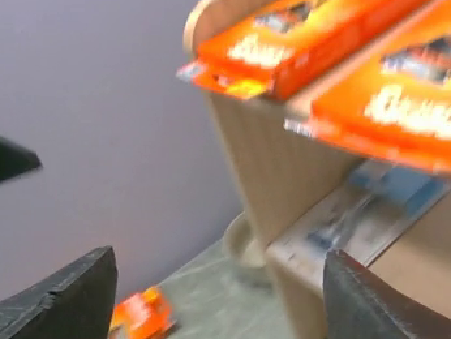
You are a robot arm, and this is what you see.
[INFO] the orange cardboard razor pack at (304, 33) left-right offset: Right by 5.6 centimetres.
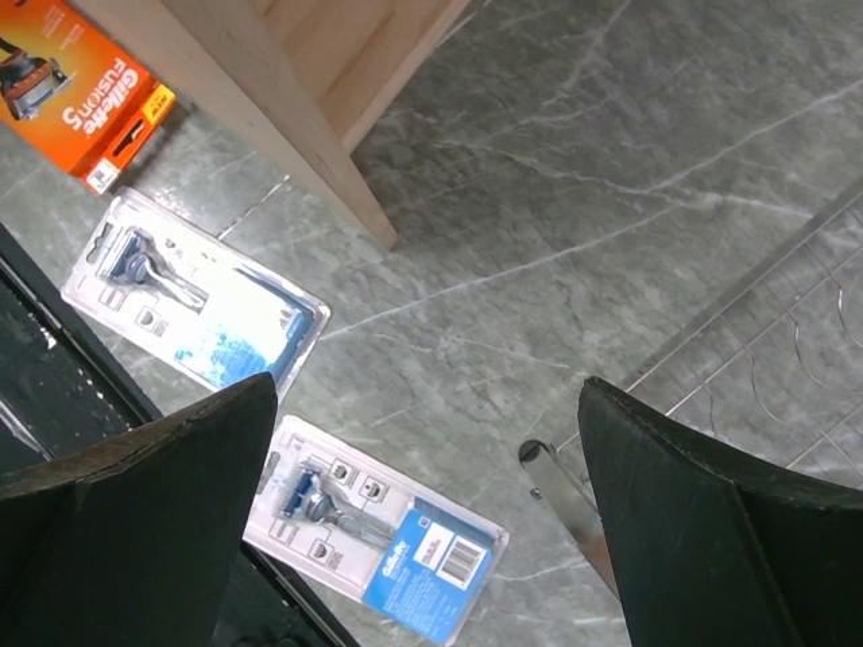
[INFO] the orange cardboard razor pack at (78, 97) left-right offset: Left by 27.3 centimetres.
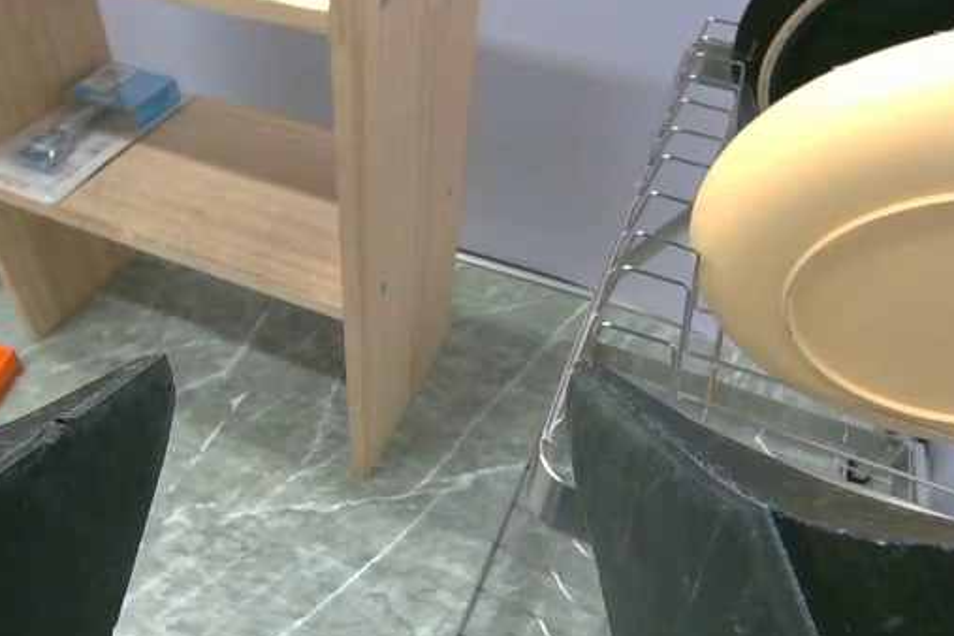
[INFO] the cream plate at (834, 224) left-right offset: Right by 15.5 centimetres.
